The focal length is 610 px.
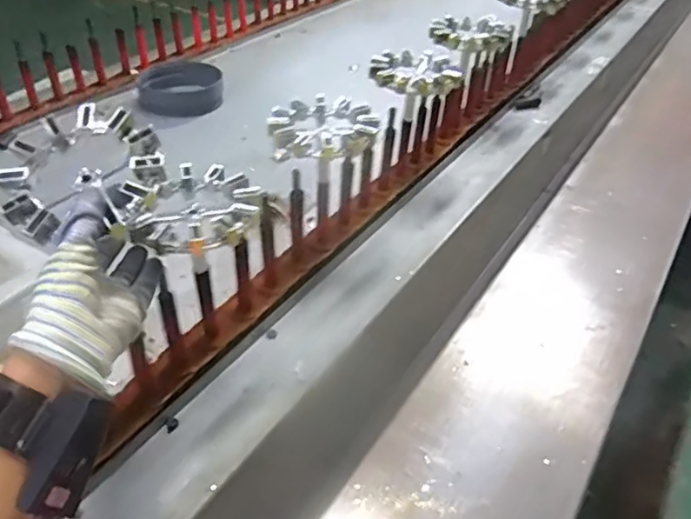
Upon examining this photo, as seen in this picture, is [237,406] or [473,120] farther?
[473,120]

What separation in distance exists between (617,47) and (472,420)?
1099mm

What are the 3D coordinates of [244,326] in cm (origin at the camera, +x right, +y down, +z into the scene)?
(-11.3, 7.5, 67.5)

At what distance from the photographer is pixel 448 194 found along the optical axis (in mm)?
928

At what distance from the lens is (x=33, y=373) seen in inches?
14.83

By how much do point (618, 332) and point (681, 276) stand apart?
1.648 metres

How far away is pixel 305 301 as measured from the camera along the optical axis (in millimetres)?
736

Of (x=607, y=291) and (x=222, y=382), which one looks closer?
(x=222, y=382)

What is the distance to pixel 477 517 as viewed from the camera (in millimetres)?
720

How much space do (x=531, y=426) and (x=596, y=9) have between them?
1.257 m

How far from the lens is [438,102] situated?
0.933 m

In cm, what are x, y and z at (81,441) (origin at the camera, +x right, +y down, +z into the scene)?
(-14.8, 10.2, 33.7)

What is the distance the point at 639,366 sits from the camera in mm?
1813

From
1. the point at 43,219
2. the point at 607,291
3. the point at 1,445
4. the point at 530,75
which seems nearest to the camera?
the point at 1,445

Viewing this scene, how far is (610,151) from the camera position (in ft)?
4.587

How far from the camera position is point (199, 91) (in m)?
1.139

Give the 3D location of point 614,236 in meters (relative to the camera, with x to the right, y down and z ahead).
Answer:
(0.509, -0.045, 1.156)

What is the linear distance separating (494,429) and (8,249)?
629mm

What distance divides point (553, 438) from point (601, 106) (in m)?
1.054

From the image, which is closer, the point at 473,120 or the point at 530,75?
the point at 473,120

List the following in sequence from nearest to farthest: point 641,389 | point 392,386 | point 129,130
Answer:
point 129,130 < point 392,386 < point 641,389

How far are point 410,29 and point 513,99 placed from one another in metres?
0.554

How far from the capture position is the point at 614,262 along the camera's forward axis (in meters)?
1.098
